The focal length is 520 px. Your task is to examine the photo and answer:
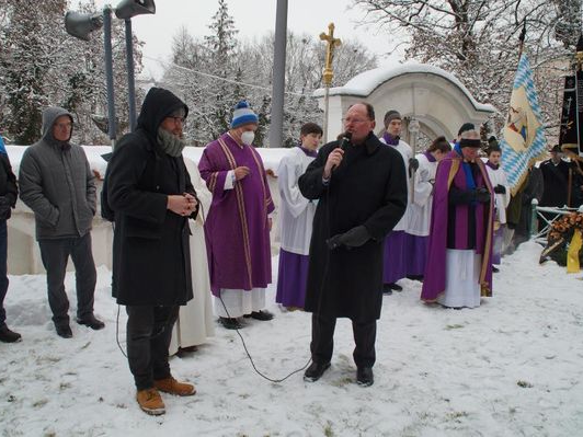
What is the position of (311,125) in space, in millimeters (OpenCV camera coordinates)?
(212, -976, 5407)

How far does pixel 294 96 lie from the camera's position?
90.8 feet

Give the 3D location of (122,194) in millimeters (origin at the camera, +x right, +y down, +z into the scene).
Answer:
(-944, -134, 2857)

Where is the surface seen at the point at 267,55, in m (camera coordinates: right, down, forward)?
(-1.72, -11.87, 37.44)

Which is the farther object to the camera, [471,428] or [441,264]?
[441,264]

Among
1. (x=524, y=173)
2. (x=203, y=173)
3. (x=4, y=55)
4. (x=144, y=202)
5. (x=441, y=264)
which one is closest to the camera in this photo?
(x=144, y=202)

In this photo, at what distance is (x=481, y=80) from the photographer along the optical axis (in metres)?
16.8

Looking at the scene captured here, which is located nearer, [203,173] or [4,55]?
[203,173]

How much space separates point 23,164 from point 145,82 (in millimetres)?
18451

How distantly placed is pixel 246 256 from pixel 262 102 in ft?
66.0

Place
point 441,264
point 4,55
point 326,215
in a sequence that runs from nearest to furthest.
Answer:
point 326,215
point 441,264
point 4,55

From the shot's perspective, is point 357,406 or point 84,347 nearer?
point 357,406

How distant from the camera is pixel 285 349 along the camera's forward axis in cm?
432

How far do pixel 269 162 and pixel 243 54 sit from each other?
30752 mm

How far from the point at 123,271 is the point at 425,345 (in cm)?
276

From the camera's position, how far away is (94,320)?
4.52m

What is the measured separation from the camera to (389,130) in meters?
6.11

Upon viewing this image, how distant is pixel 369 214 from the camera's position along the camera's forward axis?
3.54 meters

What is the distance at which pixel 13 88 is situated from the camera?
594 inches

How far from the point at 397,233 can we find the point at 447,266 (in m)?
0.81

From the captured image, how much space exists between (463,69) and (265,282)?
14.5m

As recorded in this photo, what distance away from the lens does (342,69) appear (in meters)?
36.5

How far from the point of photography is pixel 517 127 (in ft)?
29.7
